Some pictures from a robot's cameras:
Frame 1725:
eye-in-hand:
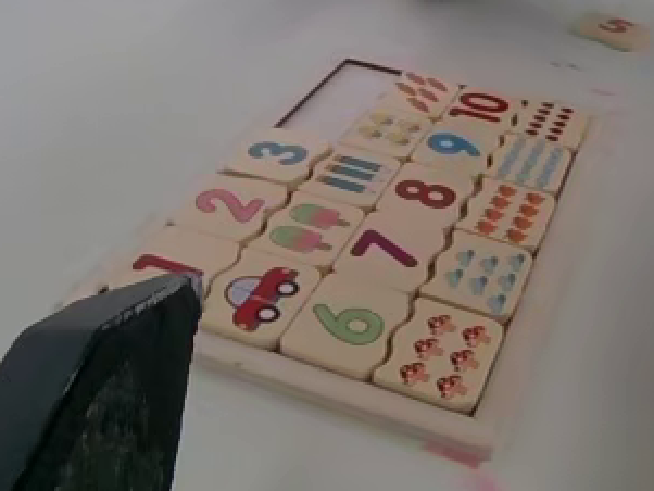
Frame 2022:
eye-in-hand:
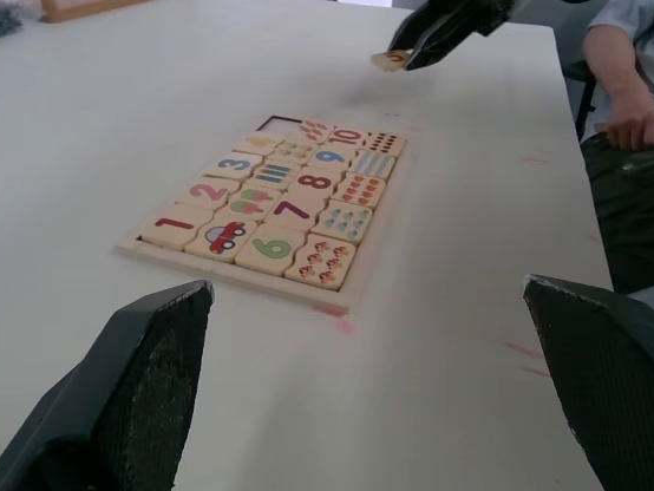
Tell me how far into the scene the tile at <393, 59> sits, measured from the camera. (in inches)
16.3 in

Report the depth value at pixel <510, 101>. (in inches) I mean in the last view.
17.7 in

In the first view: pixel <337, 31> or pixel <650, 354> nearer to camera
pixel <650, 354>

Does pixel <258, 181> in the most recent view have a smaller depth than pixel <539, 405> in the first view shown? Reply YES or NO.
NO

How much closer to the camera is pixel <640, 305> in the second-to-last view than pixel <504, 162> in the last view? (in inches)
3.5 in

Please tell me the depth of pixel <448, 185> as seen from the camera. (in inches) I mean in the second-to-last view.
11.9 in

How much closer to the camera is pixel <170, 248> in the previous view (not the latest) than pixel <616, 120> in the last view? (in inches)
23.4 in

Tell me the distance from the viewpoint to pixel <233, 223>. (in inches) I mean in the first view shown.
11.1 in

